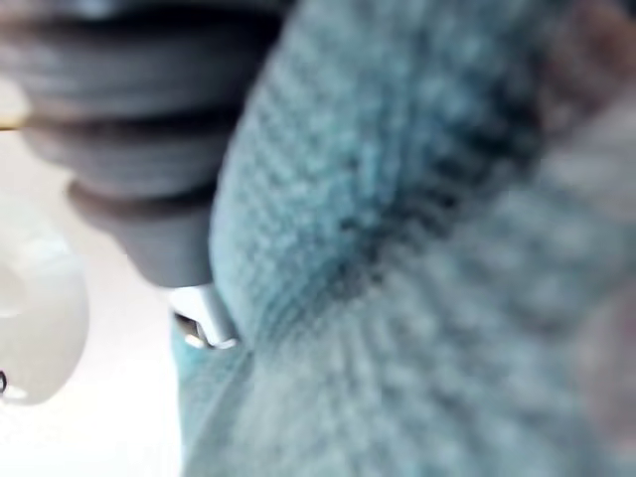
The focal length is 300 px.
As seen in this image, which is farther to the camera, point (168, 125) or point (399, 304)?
point (168, 125)

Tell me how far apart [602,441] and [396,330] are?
0.113 ft

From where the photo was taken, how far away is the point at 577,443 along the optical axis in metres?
0.04

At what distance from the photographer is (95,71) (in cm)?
5.4

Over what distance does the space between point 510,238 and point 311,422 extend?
49 millimetres

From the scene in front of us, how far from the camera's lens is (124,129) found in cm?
6.3

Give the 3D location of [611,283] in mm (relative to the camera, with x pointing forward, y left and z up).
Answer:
(28, -29, -3)

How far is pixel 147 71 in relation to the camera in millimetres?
56

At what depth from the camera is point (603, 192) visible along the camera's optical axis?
0.04 meters

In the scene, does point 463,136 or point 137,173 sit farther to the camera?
point 137,173

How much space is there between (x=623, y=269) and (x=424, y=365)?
2.5 centimetres

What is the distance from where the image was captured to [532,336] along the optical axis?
2.7cm

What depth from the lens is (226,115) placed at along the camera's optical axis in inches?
2.53

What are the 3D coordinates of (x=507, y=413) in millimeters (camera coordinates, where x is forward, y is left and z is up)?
(26, -17, -14)

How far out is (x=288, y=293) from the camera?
56mm

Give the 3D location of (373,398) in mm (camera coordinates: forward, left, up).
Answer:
(48, -10, -24)

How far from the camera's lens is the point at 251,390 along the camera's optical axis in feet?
0.22

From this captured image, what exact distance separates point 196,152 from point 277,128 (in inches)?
0.76

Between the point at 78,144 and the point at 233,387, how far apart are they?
0.210 ft

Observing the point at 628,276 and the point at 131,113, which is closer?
the point at 628,276

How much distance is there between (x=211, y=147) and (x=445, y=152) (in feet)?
0.16
